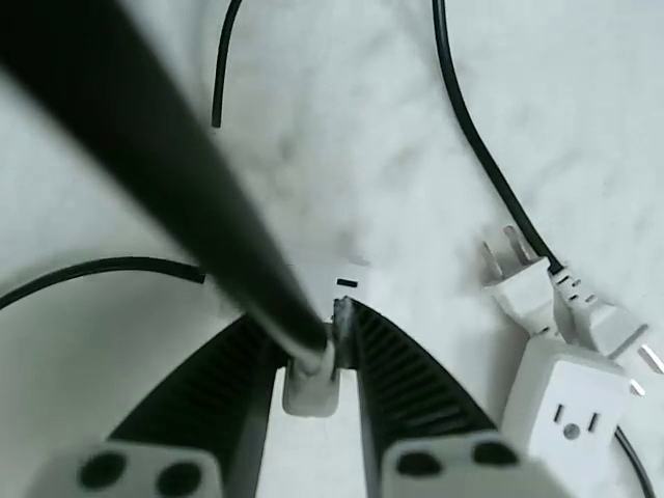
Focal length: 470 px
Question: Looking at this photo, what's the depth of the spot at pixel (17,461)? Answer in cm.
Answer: 15.8 centimetres or so.

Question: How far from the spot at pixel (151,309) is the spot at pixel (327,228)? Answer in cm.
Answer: Looks like 7.0 centimetres.

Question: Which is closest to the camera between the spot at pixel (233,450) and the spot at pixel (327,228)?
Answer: The spot at pixel (233,450) is closer to the camera.

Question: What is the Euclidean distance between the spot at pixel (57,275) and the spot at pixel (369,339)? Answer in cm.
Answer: I get 11.8 centimetres.

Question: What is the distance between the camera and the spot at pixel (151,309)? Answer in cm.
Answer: Depth: 16.8 centimetres.

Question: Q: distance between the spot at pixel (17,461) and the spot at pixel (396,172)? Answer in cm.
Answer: roughly 16.9 centimetres

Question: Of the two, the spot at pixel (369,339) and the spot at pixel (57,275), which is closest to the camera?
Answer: The spot at pixel (369,339) is the nearer one.

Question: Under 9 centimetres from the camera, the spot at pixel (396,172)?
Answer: No.

